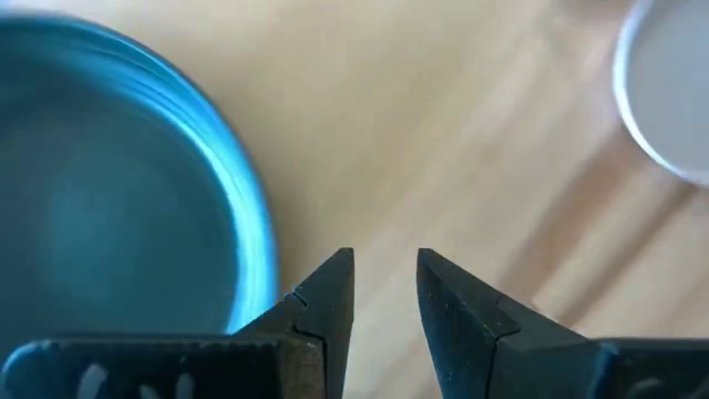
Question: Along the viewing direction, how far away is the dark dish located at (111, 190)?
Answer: roughly 30.2 cm

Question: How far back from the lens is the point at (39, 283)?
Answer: roughly 30.7 cm

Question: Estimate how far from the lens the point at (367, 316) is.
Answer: roughly 31.0 cm

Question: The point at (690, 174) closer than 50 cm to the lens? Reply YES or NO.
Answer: YES

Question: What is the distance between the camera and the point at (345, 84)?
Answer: roughly 30.0 cm

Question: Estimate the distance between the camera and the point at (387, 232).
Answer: roughly 30.6 cm

